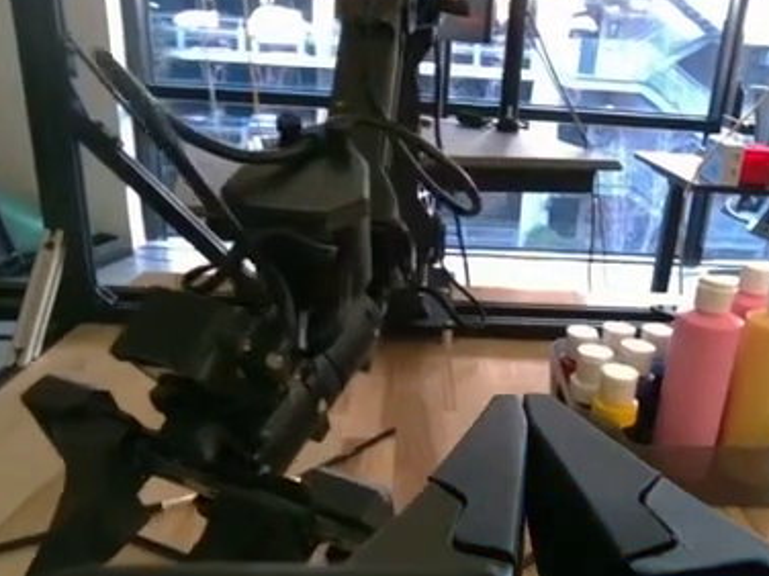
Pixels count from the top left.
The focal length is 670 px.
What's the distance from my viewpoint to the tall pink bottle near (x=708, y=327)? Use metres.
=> Looks like 0.485 m.
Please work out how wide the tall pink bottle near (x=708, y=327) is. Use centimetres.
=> Approximately 4.7 cm.
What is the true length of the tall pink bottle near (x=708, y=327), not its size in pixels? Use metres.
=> Around 0.130 m, longest side.
